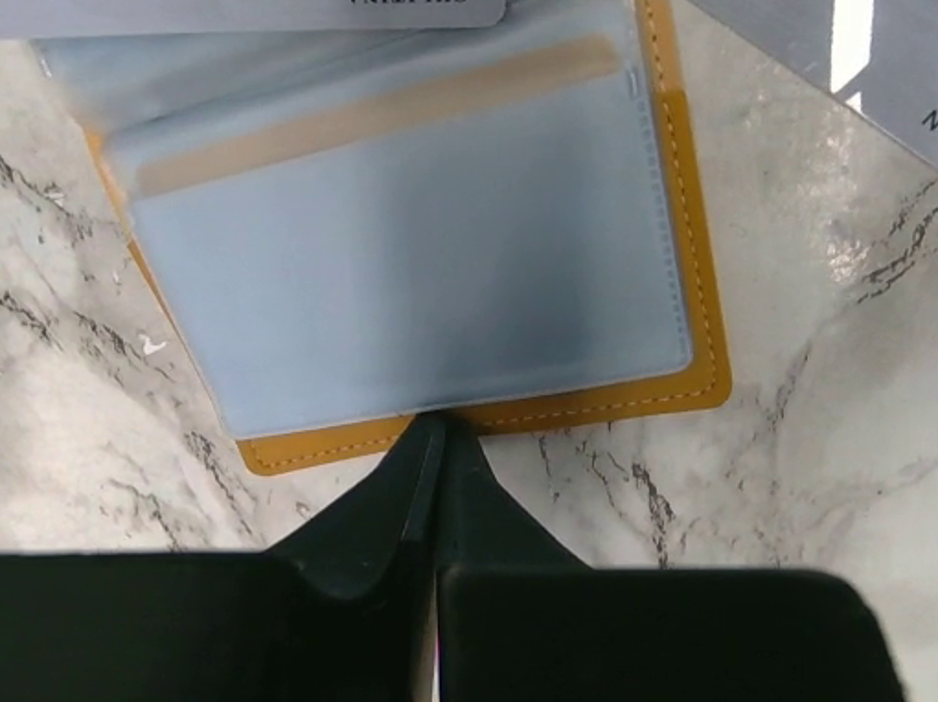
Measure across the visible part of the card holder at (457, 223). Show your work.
Actual span: about 10.1 cm
Edges: (134, 246), (692, 149)
Apparent span = sqrt((692 - 134)^2 + (246 - 149)^2) = 566 px
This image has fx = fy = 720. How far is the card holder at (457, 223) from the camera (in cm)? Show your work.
Distance from the camera = focal length * actual span / apparent span = 720 * 10.1 / 566 = 12.8 cm
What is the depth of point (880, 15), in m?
0.10
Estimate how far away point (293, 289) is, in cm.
13.1
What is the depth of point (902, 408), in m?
0.13
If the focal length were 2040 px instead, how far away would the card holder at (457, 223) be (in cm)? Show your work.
Distance from the camera = focal length * actual span / apparent span = 2040 * 10.1 / 566 = 36.4 cm
